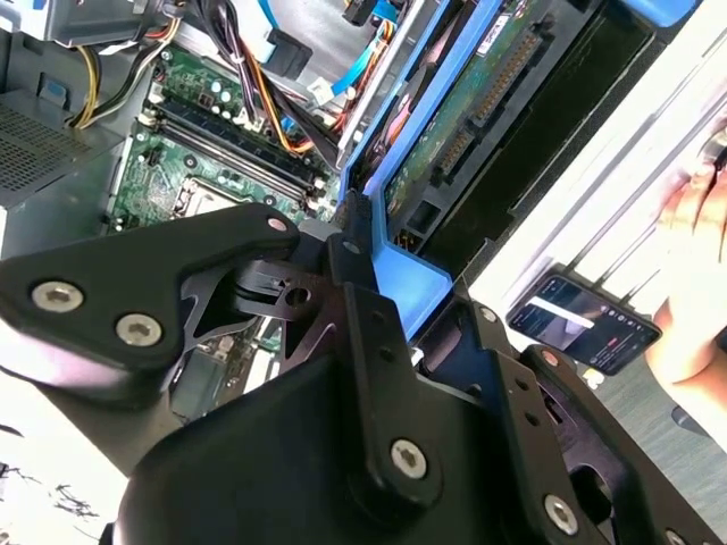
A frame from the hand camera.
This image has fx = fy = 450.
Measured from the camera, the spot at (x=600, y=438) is 9.4 cm away.
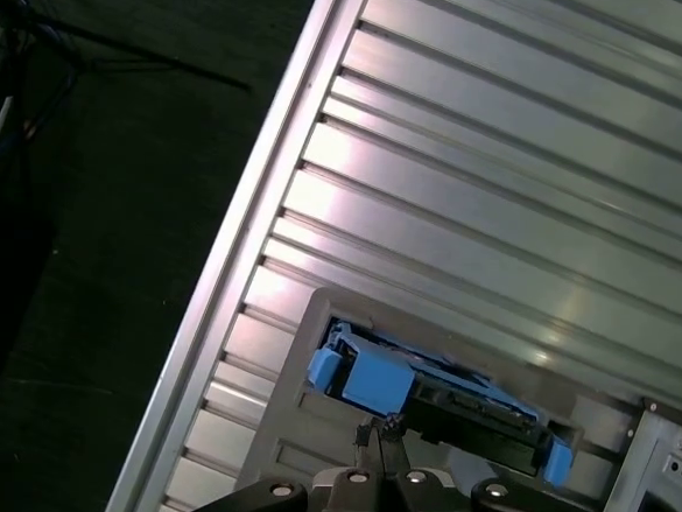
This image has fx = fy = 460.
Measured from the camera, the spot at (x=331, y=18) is 36.1 cm away.
